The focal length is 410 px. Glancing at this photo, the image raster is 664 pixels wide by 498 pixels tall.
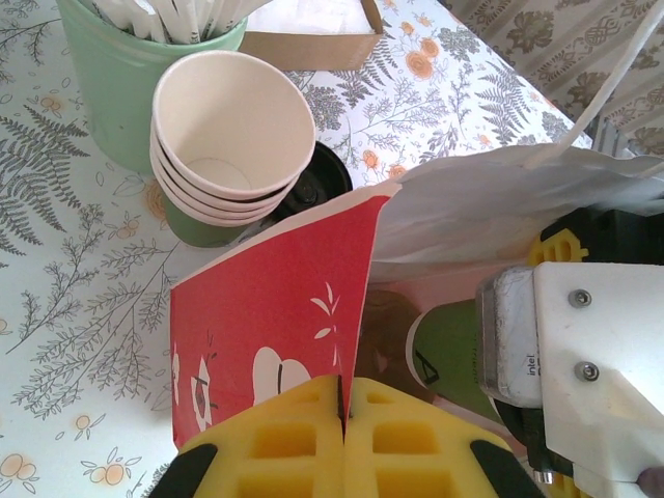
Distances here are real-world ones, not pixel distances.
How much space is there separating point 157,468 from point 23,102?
0.306 metres

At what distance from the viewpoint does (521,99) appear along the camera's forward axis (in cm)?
59.8

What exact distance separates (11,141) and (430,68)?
46.5 centimetres

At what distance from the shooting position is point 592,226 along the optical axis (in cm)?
17.1

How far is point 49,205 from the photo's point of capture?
310mm

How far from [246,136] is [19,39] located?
227 mm

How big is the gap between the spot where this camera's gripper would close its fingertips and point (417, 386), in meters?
0.198

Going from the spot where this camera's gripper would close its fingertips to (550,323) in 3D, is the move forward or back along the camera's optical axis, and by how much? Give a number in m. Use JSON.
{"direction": "forward", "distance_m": 0.019}

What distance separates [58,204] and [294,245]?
0.291 m

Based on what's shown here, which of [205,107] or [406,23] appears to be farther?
[406,23]

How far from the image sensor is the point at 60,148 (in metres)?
0.325

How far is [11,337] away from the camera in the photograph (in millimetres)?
278

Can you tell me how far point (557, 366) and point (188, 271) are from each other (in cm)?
29.4

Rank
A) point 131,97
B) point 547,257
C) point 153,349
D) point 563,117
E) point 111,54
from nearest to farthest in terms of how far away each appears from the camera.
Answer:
point 547,257, point 111,54, point 131,97, point 153,349, point 563,117

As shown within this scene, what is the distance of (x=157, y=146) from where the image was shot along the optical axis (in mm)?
214

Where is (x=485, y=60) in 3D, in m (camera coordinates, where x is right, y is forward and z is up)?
(0.219, 0.588, 0.277)

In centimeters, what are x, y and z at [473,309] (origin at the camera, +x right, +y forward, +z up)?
(7.8, 22.9, -3.4)

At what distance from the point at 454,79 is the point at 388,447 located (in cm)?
56.8

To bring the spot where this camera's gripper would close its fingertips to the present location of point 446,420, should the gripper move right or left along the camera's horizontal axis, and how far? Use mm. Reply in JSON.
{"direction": "right", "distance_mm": 18}

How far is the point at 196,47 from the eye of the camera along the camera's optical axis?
8.76 inches

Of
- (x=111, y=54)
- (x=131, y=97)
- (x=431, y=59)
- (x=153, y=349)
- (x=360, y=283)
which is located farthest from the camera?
(x=431, y=59)

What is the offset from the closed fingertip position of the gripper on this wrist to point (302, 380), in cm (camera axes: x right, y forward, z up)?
(-1.0, 1.1, 0.1)

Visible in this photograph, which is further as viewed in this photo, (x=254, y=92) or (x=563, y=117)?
(x=563, y=117)

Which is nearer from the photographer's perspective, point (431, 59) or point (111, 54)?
point (111, 54)

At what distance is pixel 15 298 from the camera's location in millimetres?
285

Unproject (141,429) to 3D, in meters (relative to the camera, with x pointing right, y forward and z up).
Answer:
(-0.142, 0.294, -0.132)

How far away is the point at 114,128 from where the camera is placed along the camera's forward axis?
0.292 meters
